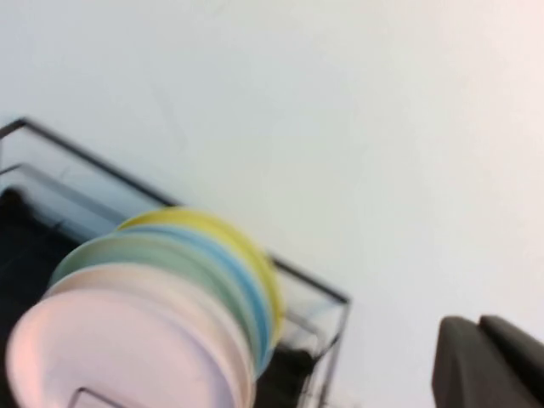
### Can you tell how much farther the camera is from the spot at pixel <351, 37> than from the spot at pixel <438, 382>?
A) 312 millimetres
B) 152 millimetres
A

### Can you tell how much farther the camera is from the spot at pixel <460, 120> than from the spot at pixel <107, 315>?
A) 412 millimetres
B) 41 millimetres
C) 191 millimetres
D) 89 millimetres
D

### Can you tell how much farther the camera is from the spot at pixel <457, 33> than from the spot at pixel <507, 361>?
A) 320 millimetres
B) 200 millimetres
A

